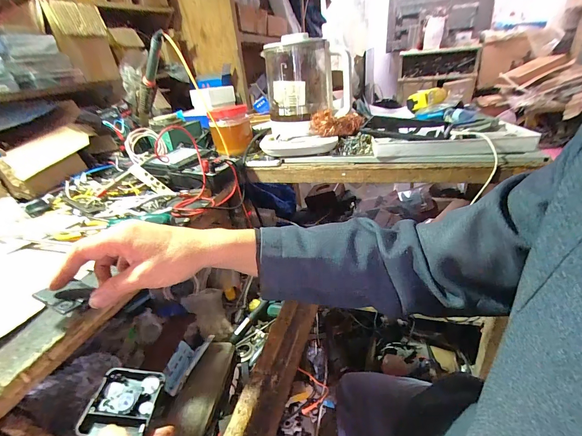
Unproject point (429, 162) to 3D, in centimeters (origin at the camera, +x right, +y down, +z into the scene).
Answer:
(24.9, -10.0, 52.7)

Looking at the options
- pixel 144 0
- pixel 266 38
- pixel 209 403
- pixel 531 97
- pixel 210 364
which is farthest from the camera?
pixel 531 97

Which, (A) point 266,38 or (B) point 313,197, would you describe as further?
(A) point 266,38

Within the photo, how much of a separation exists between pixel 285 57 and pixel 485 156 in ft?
1.469

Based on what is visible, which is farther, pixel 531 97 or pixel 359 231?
pixel 531 97

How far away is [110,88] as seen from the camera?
75.0 centimetres

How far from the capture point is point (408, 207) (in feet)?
2.999

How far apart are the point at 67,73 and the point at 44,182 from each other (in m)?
0.227

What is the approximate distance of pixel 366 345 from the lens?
1001 mm

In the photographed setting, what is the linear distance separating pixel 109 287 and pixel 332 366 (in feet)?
2.873

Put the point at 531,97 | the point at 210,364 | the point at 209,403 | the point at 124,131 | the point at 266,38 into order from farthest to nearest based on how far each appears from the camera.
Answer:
1. the point at 531,97
2. the point at 266,38
3. the point at 124,131
4. the point at 210,364
5. the point at 209,403

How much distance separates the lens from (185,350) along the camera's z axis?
447 millimetres

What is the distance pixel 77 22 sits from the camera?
61.8cm

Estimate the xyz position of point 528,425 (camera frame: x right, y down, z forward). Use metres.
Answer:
(0.146, 0.128, 0.180)

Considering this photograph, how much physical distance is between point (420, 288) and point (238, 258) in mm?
206

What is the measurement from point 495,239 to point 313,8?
1577 mm

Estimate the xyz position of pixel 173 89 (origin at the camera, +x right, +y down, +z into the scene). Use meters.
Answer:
(-0.411, -0.452, 1.026)

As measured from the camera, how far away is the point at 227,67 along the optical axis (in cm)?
100.9

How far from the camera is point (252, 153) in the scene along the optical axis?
0.679 m

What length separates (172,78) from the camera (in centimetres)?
97.4

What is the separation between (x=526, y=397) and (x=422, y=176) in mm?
400

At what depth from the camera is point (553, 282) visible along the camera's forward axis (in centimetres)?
19.5

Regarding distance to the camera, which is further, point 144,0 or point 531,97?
point 531,97
